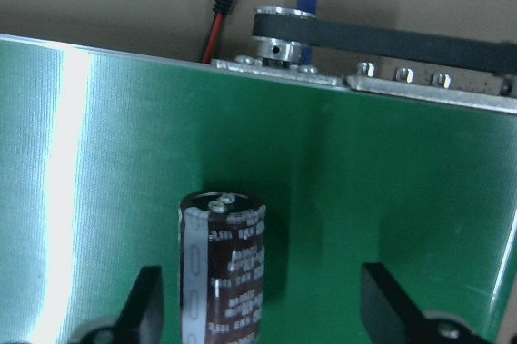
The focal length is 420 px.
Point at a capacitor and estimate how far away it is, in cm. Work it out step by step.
Position in the image: (223, 267)
Opposite edges: (180, 267), (263, 267)
Size in pixels = 263 - 180 = 83 px
Real size ~ 2.9 cm
Distance = focal length * real size / size in pixels = 420 * 2.9 / 83 = 14.7 cm
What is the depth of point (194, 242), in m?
0.140
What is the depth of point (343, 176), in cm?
16.1
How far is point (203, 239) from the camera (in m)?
0.139
